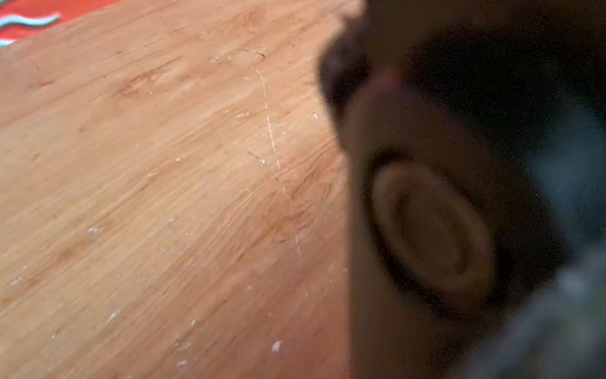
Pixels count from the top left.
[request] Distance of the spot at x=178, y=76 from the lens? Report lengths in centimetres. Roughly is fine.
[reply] 41
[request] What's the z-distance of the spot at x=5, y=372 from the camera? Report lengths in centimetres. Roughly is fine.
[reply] 24
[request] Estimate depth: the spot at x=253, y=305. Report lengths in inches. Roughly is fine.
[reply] 9
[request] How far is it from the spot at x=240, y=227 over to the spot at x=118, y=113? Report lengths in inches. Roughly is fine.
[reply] 6
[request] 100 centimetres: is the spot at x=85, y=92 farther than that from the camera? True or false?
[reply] false
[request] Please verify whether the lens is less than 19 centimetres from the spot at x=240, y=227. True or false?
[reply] false
